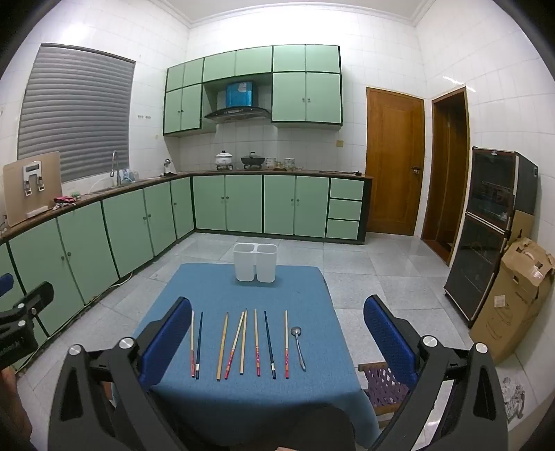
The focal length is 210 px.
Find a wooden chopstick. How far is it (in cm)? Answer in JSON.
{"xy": [218, 375], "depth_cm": 38.8}
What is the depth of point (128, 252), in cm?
153.1
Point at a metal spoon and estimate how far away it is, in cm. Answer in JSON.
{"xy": [295, 331], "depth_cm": 53.5}
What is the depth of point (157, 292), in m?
1.44
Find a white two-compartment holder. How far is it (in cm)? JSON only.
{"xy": [253, 259], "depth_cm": 71.7}
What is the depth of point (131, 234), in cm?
156.1
